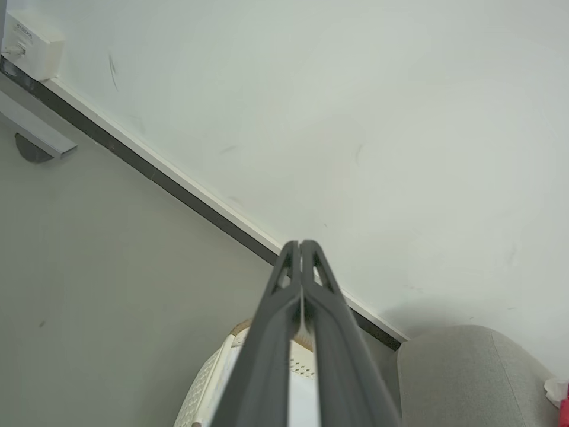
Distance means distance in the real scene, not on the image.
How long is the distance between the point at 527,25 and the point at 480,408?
644 millimetres

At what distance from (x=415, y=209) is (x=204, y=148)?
47.9 centimetres

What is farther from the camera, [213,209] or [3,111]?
[213,209]

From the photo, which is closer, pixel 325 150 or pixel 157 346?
pixel 157 346

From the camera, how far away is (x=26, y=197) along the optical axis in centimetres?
51.3

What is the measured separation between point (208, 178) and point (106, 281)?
11.83 inches

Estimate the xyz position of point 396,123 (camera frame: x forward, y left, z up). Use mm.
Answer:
(536, -209, 168)

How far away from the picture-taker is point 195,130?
2.049 feet

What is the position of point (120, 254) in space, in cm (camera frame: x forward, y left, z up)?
(55.4, 31.1, -7.8)

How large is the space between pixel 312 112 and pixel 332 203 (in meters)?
0.203

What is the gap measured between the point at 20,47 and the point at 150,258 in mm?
470

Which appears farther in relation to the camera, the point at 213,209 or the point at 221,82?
the point at 213,209

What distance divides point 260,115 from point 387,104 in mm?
240

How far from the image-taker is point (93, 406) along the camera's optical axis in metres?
0.391

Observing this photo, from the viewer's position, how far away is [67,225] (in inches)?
20.71

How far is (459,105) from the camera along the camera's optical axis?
0.500 m

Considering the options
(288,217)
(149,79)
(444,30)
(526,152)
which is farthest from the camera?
(288,217)

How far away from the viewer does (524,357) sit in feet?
1.833

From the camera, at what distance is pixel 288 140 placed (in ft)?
1.952

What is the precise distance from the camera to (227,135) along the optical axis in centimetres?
61.8

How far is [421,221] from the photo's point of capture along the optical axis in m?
0.633

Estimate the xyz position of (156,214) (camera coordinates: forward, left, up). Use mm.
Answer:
(664, 288, -2)

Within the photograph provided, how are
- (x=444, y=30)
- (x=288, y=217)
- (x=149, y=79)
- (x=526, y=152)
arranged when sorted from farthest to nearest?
(x=288, y=217) > (x=149, y=79) > (x=526, y=152) > (x=444, y=30)
